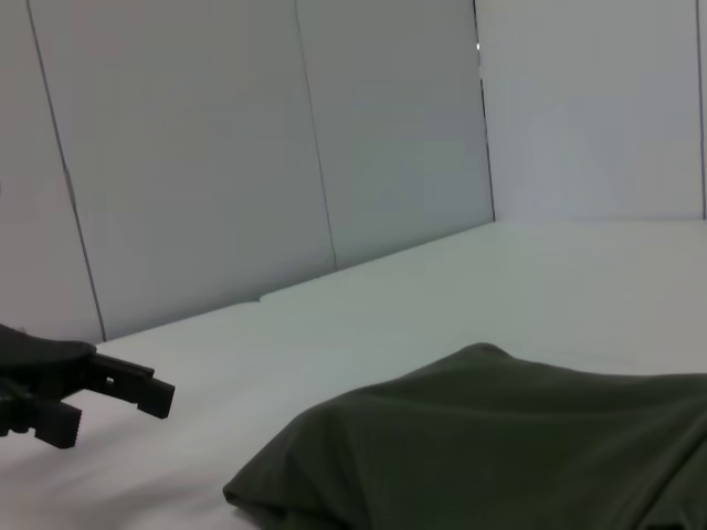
- What distance separates pixel (187, 475) from the camera?
1. 27.2 cm
2. 46.7 cm
3. 80.2 cm
- 2
- What distance separates pixel (498, 491) from the camera?
1. 4.5 cm
2. 9.1 cm
3. 37.3 cm
4. 18.4 cm
- 3
- Quick sanity check: pixel (249, 77) more than 40 cm out from the camera?
1. Yes
2. No
- 1
- Which one is farther, camera-wise: pixel (338, 279) or pixel (294, 317)?
1. pixel (294, 317)
2. pixel (338, 279)
- 2
- i need the depth for pixel (22, 245)
1. 27.1 cm
2. 80.4 cm
3. 46.7 cm
- 2
- Camera-to-pixel (386, 235) range?
1. 66.5 cm
2. 119.0 cm
- 2
- Distance between pixel (249, 77) and pixel (22, 245) please
1. 38.6 cm
2. 85.6 cm
3. 57.5 cm
- 1
- How much distance lies between pixel (187, 475) and pixel (498, 491), point to point?
1. 21.9 cm
2. 13.7 cm
3. 35.0 cm
- 1
